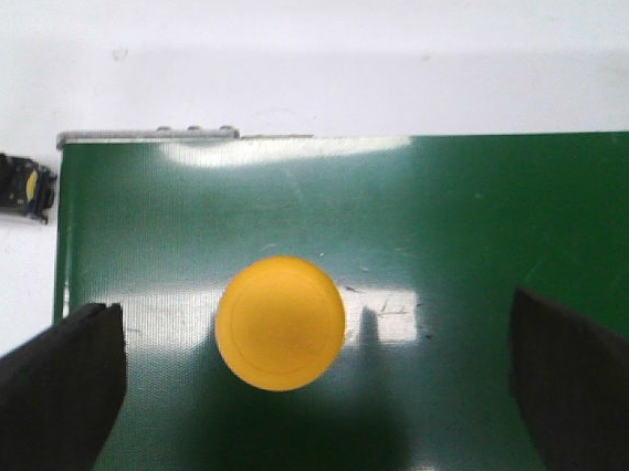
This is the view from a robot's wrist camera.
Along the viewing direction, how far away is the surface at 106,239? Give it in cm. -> 23.2 centimetres.
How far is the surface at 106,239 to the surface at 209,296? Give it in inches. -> 2.0 inches.
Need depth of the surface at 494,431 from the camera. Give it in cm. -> 22.8 centimetres.
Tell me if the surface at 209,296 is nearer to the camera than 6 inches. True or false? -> False.
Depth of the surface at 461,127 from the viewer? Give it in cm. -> 31.5 centimetres.
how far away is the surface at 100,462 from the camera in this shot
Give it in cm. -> 21.9 centimetres.
